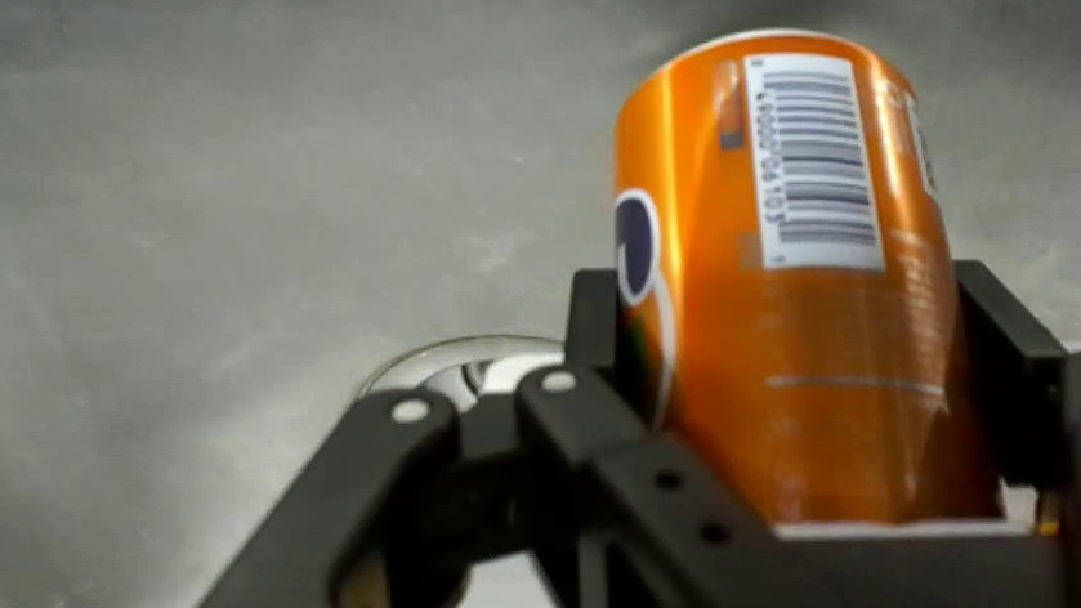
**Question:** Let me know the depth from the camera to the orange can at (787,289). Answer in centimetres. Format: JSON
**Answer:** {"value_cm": 13.5}

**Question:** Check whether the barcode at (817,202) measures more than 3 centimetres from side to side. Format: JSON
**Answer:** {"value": false}

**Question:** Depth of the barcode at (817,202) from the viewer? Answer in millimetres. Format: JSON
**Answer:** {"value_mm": 141}

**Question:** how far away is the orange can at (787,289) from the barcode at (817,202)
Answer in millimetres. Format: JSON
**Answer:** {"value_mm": 15}

